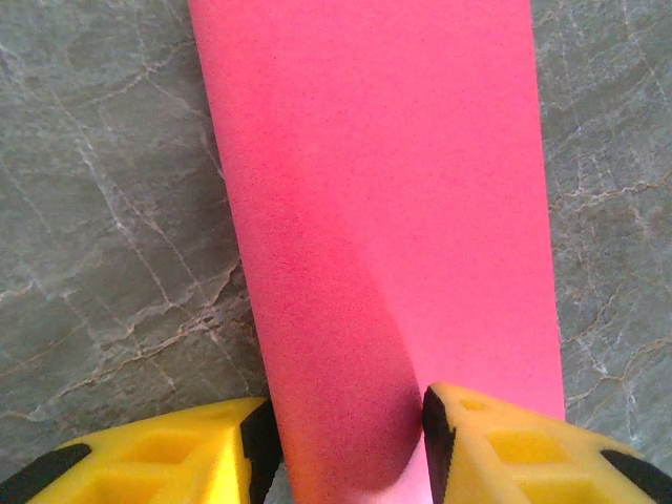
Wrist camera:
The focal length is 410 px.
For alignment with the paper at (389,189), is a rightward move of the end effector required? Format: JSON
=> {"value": true}
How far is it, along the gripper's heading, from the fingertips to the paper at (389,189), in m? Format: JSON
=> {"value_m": 0.019}
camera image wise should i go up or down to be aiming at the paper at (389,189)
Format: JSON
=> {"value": "up"}
